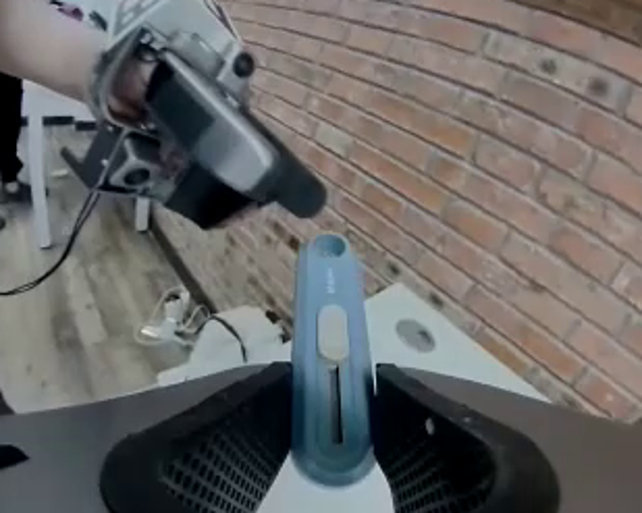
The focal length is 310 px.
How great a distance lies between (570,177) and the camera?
395mm

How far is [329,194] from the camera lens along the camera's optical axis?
0.722m

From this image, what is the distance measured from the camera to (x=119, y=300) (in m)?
1.185

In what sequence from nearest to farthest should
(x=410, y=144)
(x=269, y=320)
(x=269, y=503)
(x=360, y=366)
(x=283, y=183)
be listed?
(x=360, y=366), (x=283, y=183), (x=269, y=503), (x=410, y=144), (x=269, y=320)

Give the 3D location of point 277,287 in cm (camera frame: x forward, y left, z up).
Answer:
(92.8, 12.8, -9.3)

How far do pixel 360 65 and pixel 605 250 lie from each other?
0.572 m

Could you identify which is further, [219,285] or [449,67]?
[219,285]

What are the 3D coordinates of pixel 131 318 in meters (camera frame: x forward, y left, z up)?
(1.138, 0.737, -0.258)

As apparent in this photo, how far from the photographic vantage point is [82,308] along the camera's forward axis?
1.085 metres

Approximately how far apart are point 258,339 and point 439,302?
1.556 ft

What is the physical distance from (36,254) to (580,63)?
6.434 ft

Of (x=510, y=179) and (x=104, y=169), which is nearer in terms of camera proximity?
(x=104, y=169)

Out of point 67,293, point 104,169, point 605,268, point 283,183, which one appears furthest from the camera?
point 67,293

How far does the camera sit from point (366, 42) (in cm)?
56.3

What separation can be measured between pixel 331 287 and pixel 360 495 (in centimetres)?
24.3

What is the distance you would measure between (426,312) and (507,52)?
0.455m

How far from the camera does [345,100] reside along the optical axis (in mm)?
631

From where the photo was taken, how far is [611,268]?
1.247 ft

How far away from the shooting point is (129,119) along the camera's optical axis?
0.548 ft

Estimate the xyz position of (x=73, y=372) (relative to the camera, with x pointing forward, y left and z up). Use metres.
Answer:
(0.884, 0.815, -0.408)

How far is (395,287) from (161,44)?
0.486 meters

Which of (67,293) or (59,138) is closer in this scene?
(67,293)

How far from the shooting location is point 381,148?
0.603m
